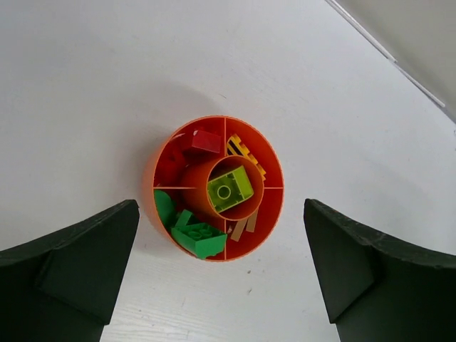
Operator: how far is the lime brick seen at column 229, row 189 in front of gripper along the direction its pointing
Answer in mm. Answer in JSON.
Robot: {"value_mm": 74}
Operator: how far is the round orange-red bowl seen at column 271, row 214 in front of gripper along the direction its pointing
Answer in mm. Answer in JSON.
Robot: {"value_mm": 83}
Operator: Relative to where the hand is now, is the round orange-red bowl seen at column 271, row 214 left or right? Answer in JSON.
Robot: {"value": "right"}
